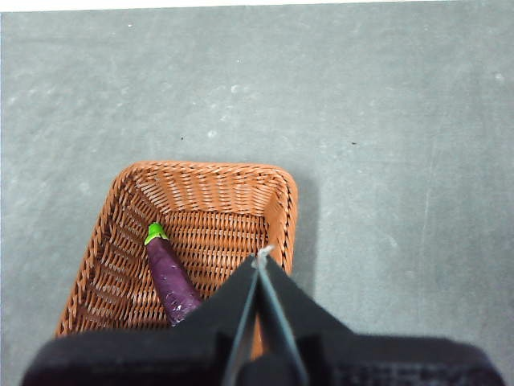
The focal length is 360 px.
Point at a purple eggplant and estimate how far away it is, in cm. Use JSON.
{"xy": [170, 276], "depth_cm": 33.7}
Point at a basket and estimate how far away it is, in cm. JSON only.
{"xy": [113, 257], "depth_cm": 35.4}
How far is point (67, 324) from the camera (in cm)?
30.5
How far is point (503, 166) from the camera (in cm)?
40.7
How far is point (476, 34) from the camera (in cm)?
51.1
